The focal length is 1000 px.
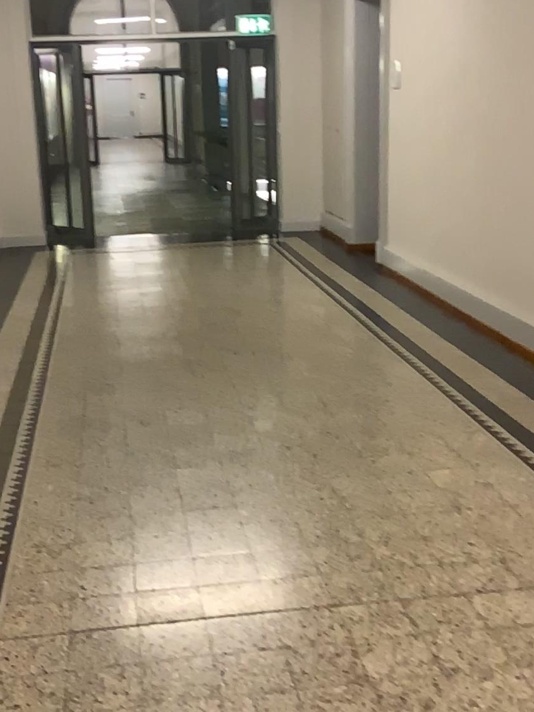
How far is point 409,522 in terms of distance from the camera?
364cm

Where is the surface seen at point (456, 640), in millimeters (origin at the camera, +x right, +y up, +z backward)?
(529, -795, -2873)

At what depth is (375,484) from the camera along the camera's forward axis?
3981mm

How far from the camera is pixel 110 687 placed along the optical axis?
268cm

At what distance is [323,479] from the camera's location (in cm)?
404

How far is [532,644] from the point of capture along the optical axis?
284 centimetres

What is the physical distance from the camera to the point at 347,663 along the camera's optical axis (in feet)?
9.08

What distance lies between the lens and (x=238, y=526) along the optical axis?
3.63 meters

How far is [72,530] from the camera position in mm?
3613

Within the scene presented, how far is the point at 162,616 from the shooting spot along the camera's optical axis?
3.02 metres
